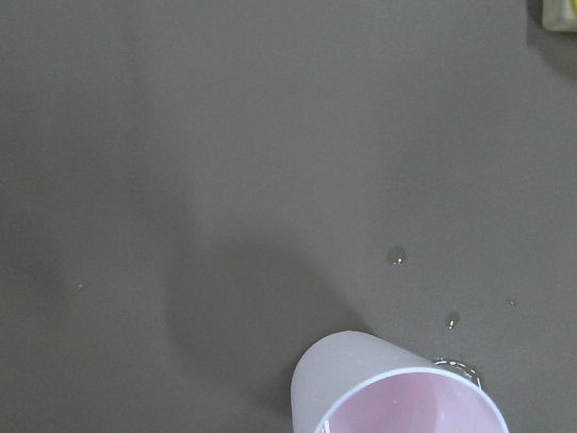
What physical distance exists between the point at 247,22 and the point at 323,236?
107 mm

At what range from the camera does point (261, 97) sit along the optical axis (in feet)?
0.771

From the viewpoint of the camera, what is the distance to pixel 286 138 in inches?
9.37

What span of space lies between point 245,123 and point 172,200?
0.050 meters

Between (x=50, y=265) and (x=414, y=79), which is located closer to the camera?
(x=50, y=265)

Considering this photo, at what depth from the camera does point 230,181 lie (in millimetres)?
235

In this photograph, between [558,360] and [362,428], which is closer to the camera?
[362,428]

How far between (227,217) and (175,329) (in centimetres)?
5.9

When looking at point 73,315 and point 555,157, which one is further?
point 555,157

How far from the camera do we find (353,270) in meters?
0.247

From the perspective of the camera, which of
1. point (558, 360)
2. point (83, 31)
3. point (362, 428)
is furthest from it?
point (558, 360)

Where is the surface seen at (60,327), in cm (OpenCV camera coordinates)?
(-10.5, 5.1, 22.6)

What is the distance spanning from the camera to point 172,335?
234 millimetres

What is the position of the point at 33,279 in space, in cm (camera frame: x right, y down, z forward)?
(-11.6, 2.9, 22.3)

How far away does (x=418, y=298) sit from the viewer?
0.253m

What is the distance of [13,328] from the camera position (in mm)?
223

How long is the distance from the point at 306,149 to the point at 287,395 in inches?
4.80

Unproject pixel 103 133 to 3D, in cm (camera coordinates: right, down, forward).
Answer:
(-8.4, -3.8, 22.5)

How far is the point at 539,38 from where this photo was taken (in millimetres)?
255

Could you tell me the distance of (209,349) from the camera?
0.779 ft

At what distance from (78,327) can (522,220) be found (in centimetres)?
22.7

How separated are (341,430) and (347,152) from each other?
138mm

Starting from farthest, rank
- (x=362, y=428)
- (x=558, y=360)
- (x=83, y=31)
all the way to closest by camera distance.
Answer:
(x=558, y=360) > (x=362, y=428) > (x=83, y=31)
